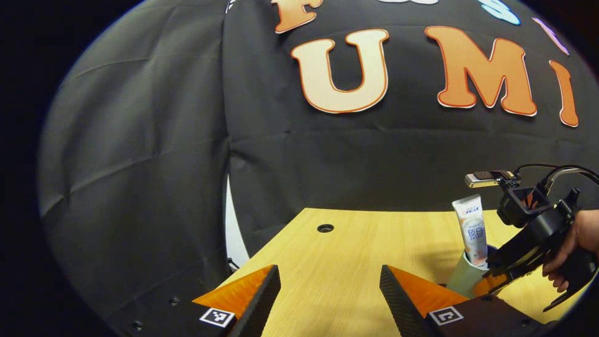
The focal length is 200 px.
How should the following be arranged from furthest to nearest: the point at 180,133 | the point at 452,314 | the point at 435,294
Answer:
the point at 180,133 > the point at 435,294 > the point at 452,314

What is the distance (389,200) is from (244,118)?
62.6cm

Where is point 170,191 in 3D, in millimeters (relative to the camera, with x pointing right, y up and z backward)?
(-453, -77, -575)

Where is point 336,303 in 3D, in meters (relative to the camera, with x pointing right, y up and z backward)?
(0.061, -0.293, -0.290)

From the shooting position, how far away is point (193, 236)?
633mm

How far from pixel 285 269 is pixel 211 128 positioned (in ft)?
1.973

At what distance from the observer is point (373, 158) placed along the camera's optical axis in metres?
0.590

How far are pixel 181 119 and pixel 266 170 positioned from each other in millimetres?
393

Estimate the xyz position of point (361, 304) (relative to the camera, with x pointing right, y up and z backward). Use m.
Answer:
(0.106, -0.290, -0.273)

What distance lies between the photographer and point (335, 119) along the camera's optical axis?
0.607m

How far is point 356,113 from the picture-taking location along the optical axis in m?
0.571

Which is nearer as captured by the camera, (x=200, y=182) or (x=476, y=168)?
(x=476, y=168)

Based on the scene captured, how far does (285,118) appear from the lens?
0.679m

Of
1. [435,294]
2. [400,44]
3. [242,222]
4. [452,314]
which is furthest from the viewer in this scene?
[242,222]

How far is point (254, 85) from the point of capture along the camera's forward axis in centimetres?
67.0

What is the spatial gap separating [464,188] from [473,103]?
1.050 feet

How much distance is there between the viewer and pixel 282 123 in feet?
2.249

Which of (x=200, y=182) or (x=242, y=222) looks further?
(x=242, y=222)

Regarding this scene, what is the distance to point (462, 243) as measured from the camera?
35.4 cm

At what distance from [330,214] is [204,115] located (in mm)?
633

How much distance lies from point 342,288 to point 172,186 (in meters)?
0.625

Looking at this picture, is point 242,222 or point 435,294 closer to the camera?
point 435,294

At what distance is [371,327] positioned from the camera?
21.0cm
